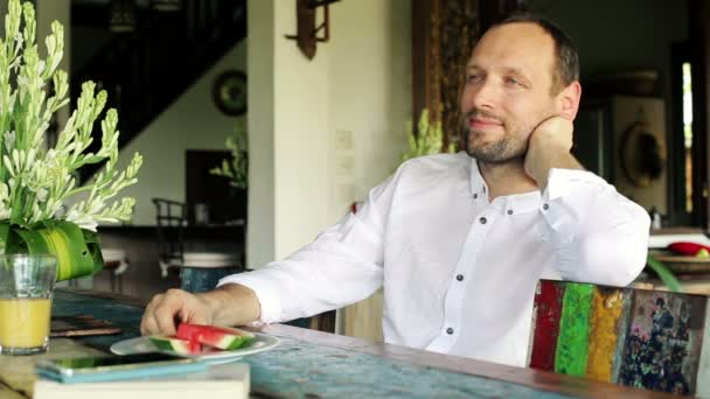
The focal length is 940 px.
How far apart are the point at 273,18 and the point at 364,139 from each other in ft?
3.16

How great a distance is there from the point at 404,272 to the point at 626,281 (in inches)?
20.4

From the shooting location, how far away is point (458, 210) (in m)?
2.16

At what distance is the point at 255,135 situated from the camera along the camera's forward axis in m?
5.20

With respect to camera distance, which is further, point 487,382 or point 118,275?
point 118,275

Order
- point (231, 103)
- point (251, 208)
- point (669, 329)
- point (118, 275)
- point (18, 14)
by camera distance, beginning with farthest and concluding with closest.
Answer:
1. point (231, 103)
2. point (118, 275)
3. point (251, 208)
4. point (18, 14)
5. point (669, 329)

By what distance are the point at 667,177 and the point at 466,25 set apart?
4.06 m

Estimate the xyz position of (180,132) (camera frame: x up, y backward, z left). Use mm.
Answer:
(770, -10820, 2003)

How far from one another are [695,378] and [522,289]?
28.5 inches

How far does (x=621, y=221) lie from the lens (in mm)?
1800

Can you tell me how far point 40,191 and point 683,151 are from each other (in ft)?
26.4

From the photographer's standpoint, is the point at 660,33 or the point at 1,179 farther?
the point at 660,33

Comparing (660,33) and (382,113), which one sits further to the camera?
(660,33)

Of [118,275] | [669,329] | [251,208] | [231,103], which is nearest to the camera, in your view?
[669,329]

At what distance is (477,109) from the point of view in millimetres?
2053

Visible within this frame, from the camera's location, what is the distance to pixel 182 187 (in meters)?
10.8

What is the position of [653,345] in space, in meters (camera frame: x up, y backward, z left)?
(-0.20, -1.31, -0.41)

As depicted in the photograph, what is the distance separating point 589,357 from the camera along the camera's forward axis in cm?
139

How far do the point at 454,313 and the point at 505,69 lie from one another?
1.78 ft

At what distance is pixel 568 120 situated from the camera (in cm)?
210

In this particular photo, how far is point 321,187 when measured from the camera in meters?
5.26

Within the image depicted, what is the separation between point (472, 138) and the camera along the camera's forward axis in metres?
2.05

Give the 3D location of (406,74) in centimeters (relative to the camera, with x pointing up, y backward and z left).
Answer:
(77, -578, -32)
